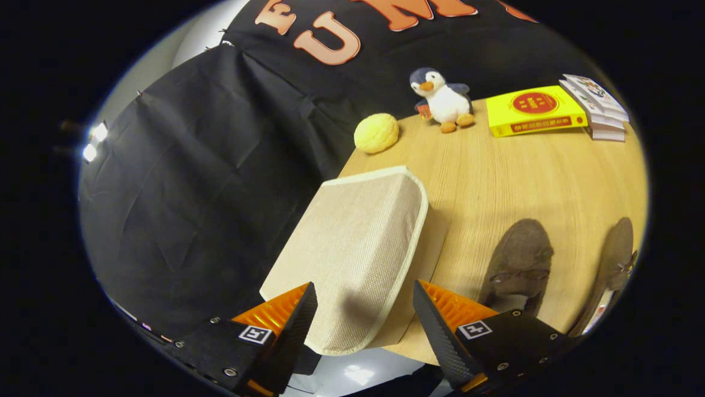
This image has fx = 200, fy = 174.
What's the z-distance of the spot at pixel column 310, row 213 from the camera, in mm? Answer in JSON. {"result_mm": 339}
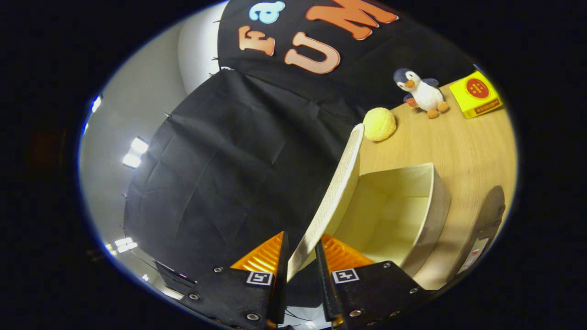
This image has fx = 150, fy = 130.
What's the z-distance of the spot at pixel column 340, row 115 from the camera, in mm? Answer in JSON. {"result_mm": 1064}
